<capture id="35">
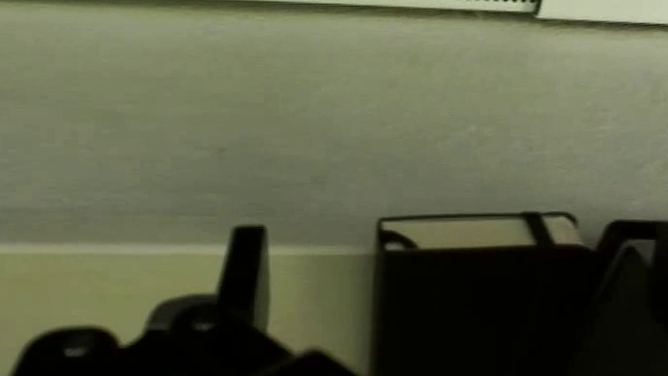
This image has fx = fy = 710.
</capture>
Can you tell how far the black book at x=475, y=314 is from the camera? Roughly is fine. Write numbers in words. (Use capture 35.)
twenty-five centimetres
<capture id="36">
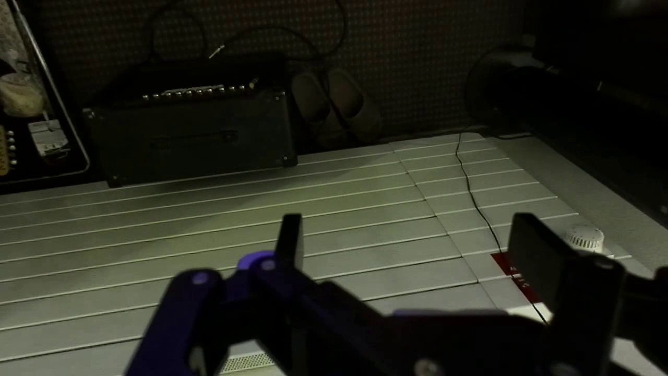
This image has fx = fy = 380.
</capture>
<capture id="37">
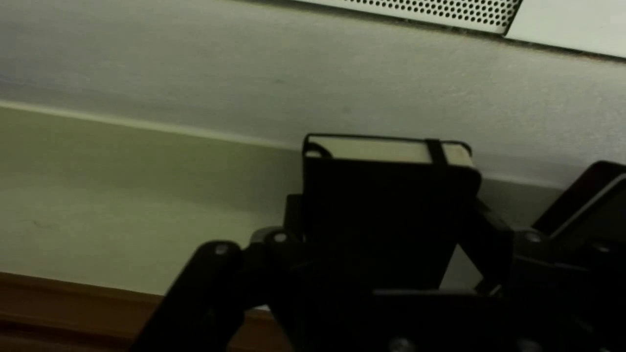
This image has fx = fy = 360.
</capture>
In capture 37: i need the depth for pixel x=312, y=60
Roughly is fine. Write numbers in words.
twenty-three centimetres
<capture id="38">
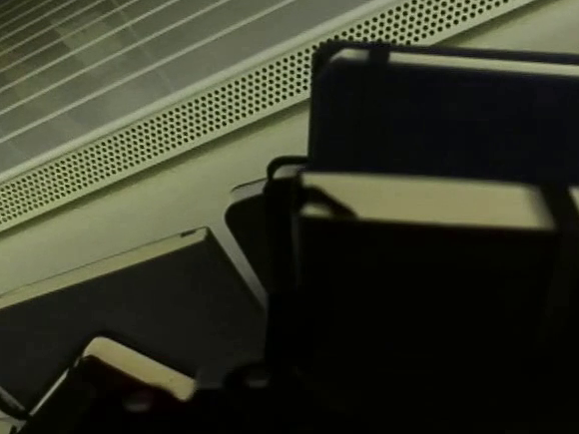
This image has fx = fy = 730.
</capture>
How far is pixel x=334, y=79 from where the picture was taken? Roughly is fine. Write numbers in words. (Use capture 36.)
one hundred twenty-five centimetres
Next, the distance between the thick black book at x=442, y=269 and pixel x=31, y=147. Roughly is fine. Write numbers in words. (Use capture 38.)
forty-six centimetres
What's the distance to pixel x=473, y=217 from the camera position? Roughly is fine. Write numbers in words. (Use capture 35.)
twenty-six centimetres
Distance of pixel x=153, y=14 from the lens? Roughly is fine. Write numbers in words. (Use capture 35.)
thirty-seven centimetres
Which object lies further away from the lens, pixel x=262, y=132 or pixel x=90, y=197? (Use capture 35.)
pixel x=262, y=132
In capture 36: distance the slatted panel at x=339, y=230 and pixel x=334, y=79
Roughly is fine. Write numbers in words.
fifty-eight centimetres
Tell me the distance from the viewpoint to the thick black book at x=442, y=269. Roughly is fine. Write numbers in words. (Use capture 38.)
fifteen centimetres
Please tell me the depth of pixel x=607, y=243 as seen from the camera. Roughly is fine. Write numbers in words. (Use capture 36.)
seventy-seven centimetres
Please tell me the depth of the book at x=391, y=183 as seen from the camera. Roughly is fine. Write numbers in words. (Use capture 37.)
fourteen centimetres
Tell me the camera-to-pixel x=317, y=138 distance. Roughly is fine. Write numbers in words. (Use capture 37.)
fifteen centimetres
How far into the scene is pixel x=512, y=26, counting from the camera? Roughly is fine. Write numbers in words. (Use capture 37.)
twenty-eight centimetres
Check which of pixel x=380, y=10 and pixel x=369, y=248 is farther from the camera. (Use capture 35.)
pixel x=380, y=10
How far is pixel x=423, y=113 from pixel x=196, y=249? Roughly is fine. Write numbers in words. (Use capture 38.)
twelve centimetres
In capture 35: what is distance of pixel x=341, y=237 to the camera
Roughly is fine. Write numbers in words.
twenty-five centimetres
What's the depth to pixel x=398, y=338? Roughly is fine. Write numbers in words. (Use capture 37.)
seven centimetres
